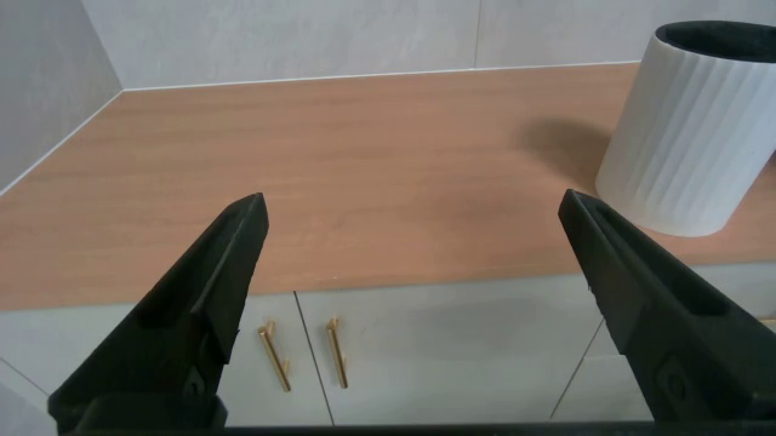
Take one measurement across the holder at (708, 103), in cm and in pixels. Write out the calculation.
Actual size ≈ 23.8 cm
Edges: (659, 231), (740, 23)
Size in pixels = sqrt((740 - 659)^2 + (231 - 23)^2) = 223 px
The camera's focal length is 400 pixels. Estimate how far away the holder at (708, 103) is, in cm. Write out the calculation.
Depth = focal length * actual size / size in pixels = 400 * 23.8 / 223 = 42.7 cm
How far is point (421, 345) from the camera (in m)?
0.533
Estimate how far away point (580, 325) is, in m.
0.538
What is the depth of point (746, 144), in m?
0.378
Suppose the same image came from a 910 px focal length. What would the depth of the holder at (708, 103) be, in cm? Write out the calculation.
Depth = focal length * actual size / size in pixels = 910 * 23.8 / 223 = 97.1 cm
